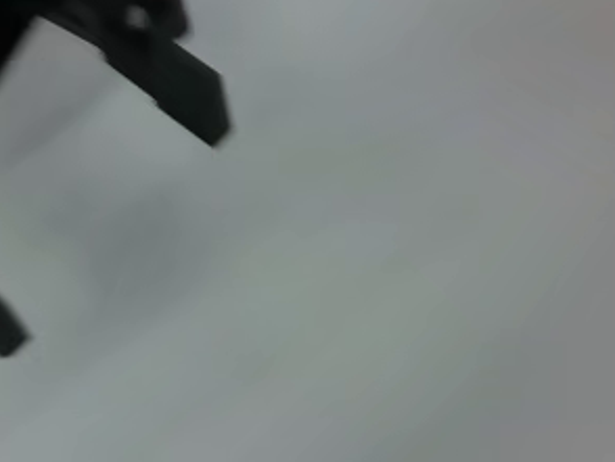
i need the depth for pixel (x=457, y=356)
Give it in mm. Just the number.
337
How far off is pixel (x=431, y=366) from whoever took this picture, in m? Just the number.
0.338
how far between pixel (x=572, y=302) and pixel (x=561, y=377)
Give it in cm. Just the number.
2.1
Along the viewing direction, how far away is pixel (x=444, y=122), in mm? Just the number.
374
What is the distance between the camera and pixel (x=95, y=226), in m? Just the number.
0.404
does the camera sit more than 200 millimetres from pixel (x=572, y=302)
Yes
